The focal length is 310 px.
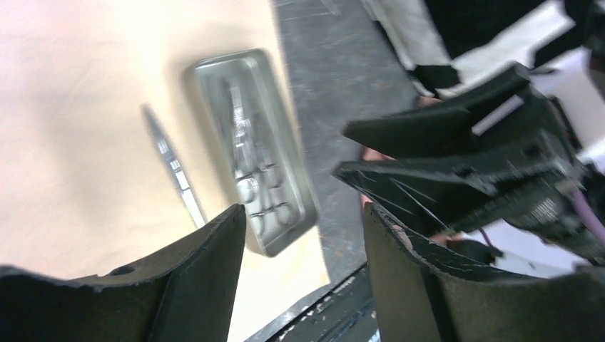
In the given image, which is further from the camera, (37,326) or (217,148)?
(217,148)

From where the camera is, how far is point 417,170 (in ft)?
0.606

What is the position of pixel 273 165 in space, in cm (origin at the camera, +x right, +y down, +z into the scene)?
(-3.8, -0.7, 35.0)

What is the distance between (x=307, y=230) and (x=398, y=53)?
0.372 meters

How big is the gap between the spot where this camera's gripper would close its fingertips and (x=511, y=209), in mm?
125

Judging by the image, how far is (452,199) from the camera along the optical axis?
0.195 meters

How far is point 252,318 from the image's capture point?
1.069 ft

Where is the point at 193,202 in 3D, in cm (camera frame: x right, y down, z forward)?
(-10.5, 2.8, 28.3)

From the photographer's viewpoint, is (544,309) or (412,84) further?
(412,84)

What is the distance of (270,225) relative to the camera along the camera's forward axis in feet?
1.132

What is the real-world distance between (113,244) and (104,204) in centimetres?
3.2

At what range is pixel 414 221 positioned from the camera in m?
0.216

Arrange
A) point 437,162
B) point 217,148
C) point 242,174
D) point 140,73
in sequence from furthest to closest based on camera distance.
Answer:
point 242,174
point 217,148
point 140,73
point 437,162

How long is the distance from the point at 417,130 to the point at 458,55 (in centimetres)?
33.7

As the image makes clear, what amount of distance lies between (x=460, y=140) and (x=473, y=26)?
0.314m

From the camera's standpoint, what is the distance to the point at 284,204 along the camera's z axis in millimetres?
360

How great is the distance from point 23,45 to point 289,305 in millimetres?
334

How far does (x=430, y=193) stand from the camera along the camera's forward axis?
0.650ft

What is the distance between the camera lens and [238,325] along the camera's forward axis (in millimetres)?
315

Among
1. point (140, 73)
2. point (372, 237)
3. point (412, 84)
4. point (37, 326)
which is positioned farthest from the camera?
point (412, 84)

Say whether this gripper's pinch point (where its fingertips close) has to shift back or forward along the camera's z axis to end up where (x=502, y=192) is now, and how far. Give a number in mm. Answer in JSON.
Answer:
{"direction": "forward", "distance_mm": 22}

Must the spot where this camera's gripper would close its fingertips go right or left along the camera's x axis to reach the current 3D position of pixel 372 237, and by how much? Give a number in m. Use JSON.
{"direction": "right", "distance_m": 0.027}

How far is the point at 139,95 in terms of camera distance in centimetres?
25.2

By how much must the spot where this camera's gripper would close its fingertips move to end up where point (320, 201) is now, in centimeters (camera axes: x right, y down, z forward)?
(1.9, 2.1, 25.9)

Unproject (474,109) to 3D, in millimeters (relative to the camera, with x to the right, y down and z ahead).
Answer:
(112, -42, 205)

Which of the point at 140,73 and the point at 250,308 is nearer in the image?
the point at 140,73

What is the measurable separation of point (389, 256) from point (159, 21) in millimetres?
277
